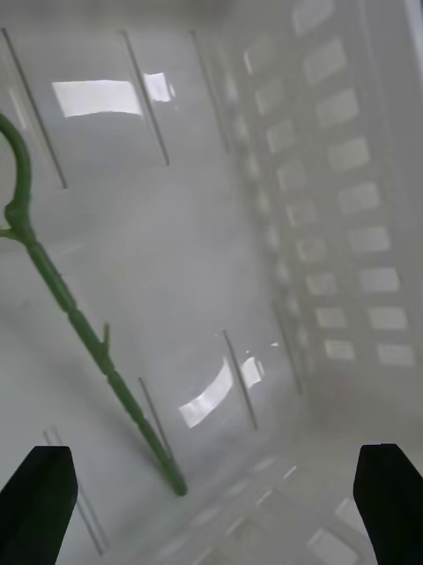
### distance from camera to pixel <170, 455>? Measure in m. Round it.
0.19 m.

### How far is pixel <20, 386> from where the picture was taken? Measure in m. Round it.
0.15 m.

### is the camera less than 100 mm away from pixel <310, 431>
No.

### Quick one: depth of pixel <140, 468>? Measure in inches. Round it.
7 in.

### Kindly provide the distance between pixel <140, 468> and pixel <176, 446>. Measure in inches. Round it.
1 in.

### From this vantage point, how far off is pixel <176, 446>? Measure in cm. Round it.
19 cm.

